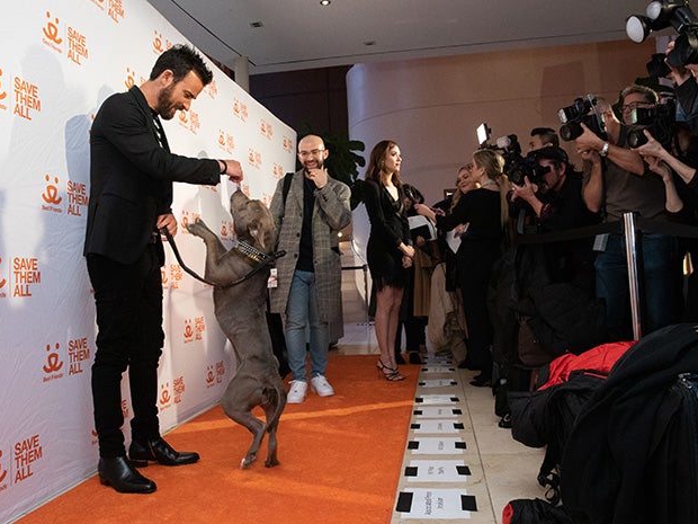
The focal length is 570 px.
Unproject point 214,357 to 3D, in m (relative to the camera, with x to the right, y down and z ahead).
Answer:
(-0.90, 0.64, 3.89)

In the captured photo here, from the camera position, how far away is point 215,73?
398 centimetres

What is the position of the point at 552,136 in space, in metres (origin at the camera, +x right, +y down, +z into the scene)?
(1.20, -0.74, 3.35)

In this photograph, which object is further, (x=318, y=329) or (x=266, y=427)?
(x=318, y=329)

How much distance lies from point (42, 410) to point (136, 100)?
1298mm

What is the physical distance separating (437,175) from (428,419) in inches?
306

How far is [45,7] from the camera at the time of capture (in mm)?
2376

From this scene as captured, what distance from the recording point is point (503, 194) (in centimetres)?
391

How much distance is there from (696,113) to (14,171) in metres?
2.59

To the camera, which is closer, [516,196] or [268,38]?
[516,196]

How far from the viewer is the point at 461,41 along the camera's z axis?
611 cm

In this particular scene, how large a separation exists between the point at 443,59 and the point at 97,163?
9132 millimetres

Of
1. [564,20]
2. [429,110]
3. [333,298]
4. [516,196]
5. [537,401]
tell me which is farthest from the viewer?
[429,110]

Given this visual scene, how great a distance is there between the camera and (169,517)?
6.75 ft

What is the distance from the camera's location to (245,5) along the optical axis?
500 cm

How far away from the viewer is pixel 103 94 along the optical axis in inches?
109

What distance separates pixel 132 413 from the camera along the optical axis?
9.40ft

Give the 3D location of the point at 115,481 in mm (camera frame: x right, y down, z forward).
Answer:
(-926, 871, 2305)

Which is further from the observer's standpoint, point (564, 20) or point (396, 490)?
point (564, 20)

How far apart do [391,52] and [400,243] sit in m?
3.08

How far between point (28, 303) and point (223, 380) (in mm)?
1955

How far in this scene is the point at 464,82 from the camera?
34.0 ft

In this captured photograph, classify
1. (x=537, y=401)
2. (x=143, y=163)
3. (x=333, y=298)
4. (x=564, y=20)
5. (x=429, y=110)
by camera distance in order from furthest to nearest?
(x=429, y=110) → (x=564, y=20) → (x=333, y=298) → (x=143, y=163) → (x=537, y=401)
